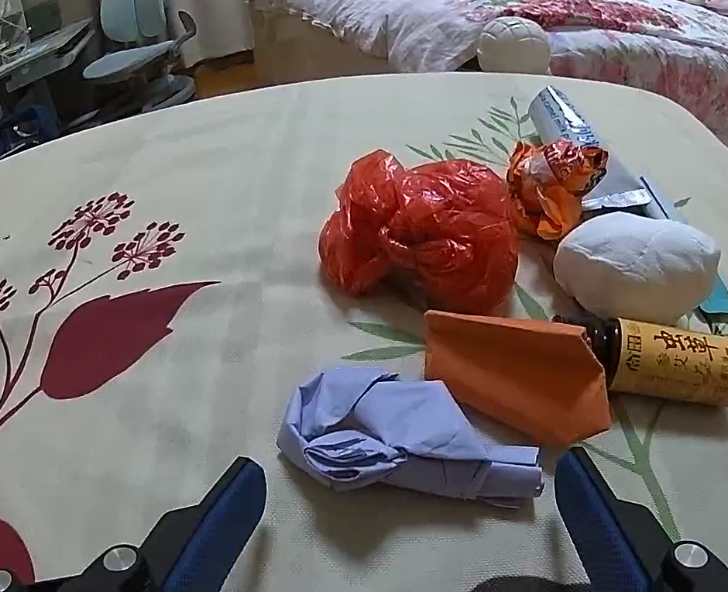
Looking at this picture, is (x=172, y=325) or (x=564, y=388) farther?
(x=172, y=325)

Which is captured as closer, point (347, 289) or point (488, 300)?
point (488, 300)

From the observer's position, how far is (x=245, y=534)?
0.332 ft

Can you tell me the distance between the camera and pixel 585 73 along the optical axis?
0.599 m

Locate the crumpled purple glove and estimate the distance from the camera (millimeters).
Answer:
(395,438), 116 millimeters

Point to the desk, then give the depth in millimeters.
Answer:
(132, 423), 147 millimeters

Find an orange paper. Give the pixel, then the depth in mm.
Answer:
(511, 373), 130 mm

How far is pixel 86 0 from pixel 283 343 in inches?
114.55

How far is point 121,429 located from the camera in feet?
0.475

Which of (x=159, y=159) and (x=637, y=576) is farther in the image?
(x=159, y=159)

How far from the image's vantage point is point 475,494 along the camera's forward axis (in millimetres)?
115

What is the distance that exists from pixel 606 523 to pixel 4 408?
0.216m

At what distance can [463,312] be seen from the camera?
16.0cm

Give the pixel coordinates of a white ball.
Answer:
[635,268]

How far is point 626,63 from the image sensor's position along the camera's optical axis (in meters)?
0.612

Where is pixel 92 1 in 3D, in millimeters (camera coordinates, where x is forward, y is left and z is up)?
(1962, 1546, 1676)

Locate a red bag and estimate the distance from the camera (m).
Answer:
(426, 233), 0.153 m

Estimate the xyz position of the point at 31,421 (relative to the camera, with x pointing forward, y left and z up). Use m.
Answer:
(0.150, 0.133, -0.045)

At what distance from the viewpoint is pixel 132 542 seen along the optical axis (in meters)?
0.116

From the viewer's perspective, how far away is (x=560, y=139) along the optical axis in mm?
179

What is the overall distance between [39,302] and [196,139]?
0.159 metres

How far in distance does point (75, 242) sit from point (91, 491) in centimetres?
15.9
